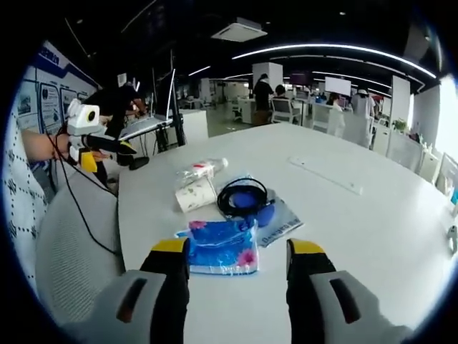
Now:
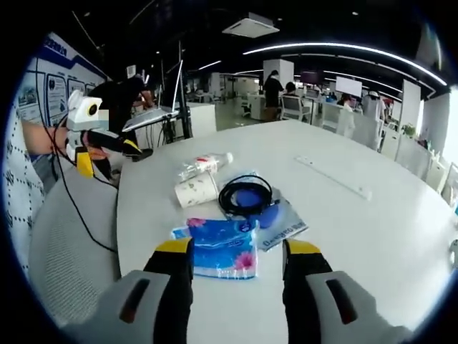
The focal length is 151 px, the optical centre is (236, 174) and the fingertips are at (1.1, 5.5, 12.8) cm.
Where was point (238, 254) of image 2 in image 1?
[239, 251]
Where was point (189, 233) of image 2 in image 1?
[192, 235]
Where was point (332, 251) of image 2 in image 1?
[330, 245]
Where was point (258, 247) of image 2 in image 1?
[258, 244]
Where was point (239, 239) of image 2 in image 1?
[239, 237]
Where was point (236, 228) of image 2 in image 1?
[236, 228]
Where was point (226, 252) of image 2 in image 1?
[228, 250]
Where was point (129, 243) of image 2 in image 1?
[133, 247]
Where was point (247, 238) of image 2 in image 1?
[247, 236]
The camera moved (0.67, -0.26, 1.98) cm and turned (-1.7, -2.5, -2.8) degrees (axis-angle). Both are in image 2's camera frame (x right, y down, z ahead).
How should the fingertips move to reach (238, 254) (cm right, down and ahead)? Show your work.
In image 1: (239, 251)
Lens distortion: small
With the camera's turn undone = (239, 251) rotated by (1.7, 2.5, 2.8) degrees = (242, 246)
Disparity in y = 246 - 254 = -8 px, too small to triangulate
Estimated depth: about 20.8 cm
Right of the camera: about 0.4 cm
Down from the camera: about 12.0 cm
Offset = (right, down, depth) - fingertips = (0.4, 12.0, 20.8) - (1.1, 5.5, 12.8) = (-0.7, 6.5, 8.0) cm
Would the fingertips close on that exact spot? no
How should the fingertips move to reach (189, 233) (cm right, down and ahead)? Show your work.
In image 1: (192, 235)
Lens distortion: small
With the camera's turn undone = (192, 235) rotated by (1.7, 2.5, 2.8) degrees = (197, 227)
Disparity in x = 197 - 189 = 8 px, too small to triangulate
Estimated depth: about 24.2 cm
Right of the camera: about -8.1 cm
Down from the camera: about 10.2 cm
Offset = (right, down, depth) - fingertips = (-8.1, 10.2, 24.2) - (1.1, 5.5, 12.8) = (-9.2, 4.7, 11.4) cm
Would the fingertips close on that exact spot? no
